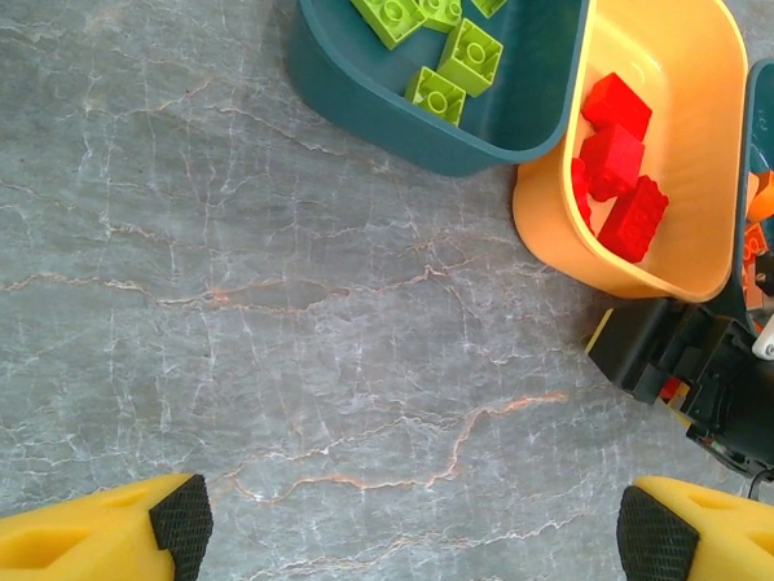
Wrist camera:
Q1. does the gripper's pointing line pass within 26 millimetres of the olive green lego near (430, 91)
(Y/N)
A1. N

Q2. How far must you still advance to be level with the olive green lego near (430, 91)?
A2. About 0.264 metres, forward only.

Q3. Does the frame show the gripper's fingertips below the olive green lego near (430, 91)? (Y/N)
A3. Y.

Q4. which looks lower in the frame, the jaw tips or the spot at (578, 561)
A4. The spot at (578, 561) is lower in the frame.

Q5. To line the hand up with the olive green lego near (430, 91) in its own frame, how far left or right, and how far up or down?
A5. Go 0.008 metres right and 0.058 metres up.

